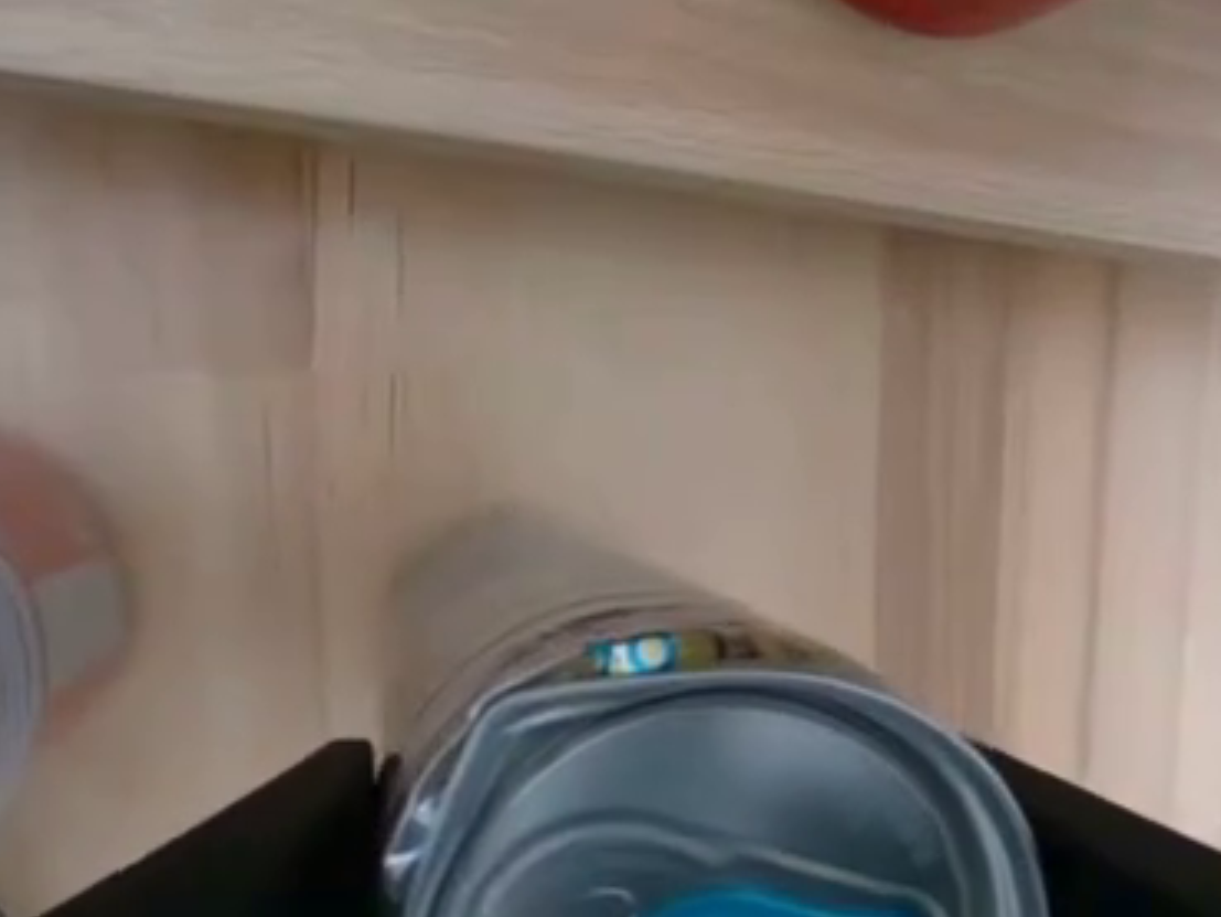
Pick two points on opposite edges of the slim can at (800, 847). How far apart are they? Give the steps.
True size ~ 4.9 cm
Edge pixels: (388, 847), (1030, 847)
Size in the image = 1030 - 388 = 642 px
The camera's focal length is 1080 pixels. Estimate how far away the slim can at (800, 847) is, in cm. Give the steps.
Depth = focal length * true size / size in the image = 1080 * 4.9 / 642 = 8.2 cm
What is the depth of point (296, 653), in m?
0.20
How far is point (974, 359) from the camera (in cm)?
21.4
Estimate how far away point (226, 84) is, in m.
0.14
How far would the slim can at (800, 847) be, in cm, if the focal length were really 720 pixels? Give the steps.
Depth = focal length * true size / size in the image = 720 * 4.9 / 642 = 5.5 cm
